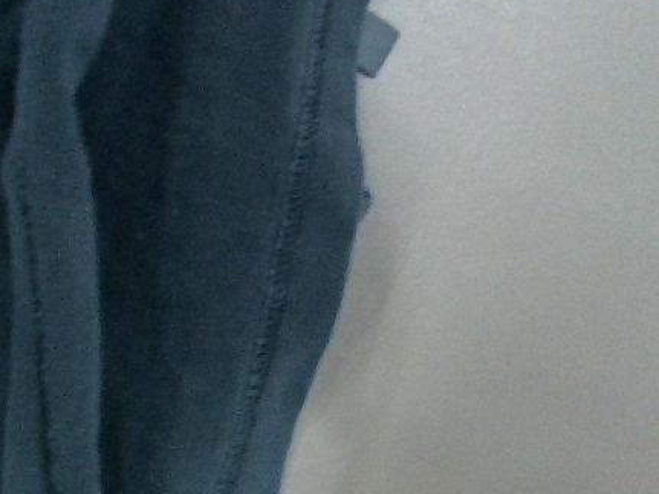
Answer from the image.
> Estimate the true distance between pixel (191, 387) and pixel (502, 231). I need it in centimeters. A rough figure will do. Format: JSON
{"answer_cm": 10}
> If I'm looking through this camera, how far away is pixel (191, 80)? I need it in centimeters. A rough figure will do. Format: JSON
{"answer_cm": 18}
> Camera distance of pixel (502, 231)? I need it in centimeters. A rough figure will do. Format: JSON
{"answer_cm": 21}
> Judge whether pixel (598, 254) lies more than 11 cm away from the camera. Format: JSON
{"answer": true}
